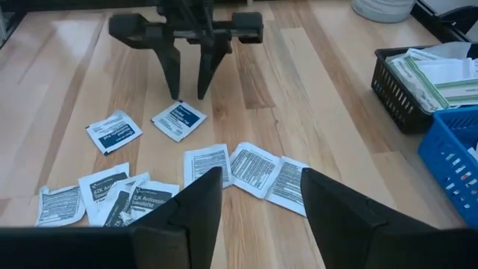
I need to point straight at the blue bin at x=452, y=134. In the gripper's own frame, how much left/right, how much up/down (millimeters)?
189 mm to the right, 22 mm down.
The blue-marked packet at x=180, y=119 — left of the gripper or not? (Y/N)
Y.
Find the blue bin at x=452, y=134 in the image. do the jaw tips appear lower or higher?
Lower.
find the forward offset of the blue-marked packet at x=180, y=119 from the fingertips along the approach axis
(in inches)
7.6 in.
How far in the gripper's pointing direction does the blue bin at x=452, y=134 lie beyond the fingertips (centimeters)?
11.5 cm.
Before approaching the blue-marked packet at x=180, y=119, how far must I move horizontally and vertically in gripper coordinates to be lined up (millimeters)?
84 mm to the left, 31 mm down.
